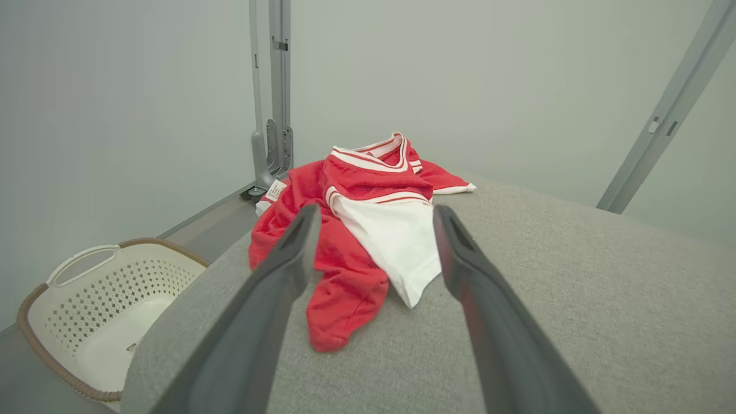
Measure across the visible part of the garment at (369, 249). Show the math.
Physical span ≈ 17.8 cm
Edge pixels: (284, 189), (423, 287)
Span in pixels = √((423 - 284)² + (287 - 189)²) = 170 px
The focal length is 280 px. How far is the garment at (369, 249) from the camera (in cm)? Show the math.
Distance = focal length · physical span / span in pixels = 280 · 17.8 / 170 = 29.3 cm
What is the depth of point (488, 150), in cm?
72.0
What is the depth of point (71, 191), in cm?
44.0
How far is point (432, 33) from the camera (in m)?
0.630
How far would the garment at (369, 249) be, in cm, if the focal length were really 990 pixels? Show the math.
Distance = focal length · physical span / span in pixels = 990 · 17.8 / 170 = 103.7 cm
